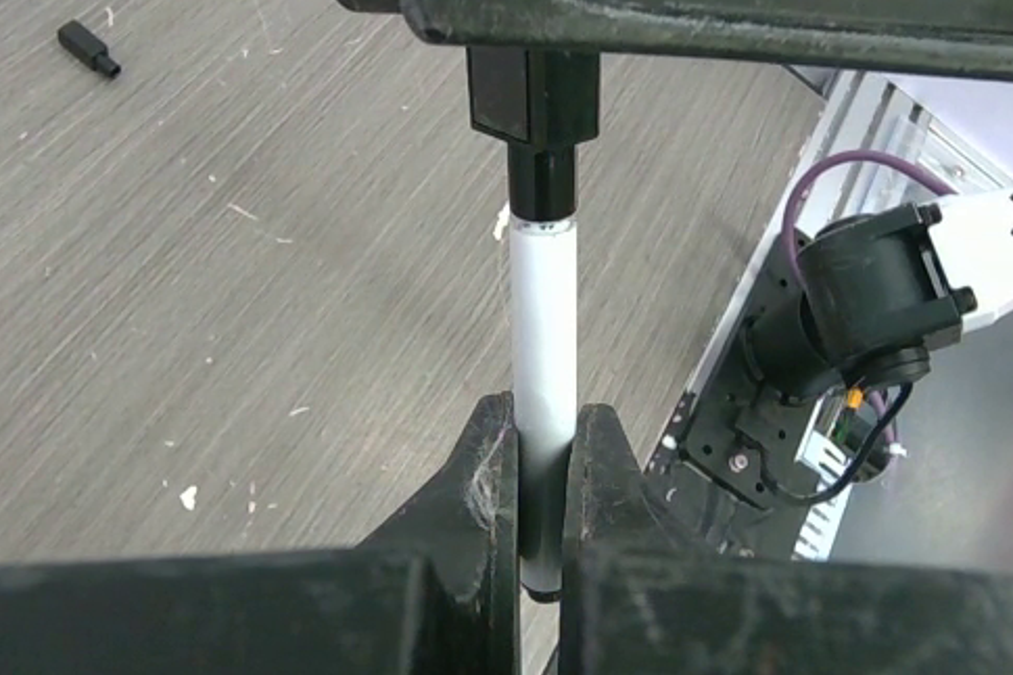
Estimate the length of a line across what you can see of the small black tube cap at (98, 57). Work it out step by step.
True size ≈ 3.5 cm
Endpoints: (64, 28), (118, 74)
Size in pixels = √((118 − 64)² + (74 − 28)²) = 71 px
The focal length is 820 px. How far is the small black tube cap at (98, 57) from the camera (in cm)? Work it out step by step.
Depth = focal length × true size ÷ size in pixels = 820 × 3.5 ÷ 71 = 40.4 cm
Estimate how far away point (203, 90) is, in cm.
45.6
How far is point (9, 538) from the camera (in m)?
0.346
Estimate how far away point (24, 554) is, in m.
0.346
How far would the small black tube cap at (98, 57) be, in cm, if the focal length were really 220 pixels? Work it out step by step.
Depth = focal length × true size ÷ size in pixels = 220 × 3.5 ÷ 71 = 10.8 cm
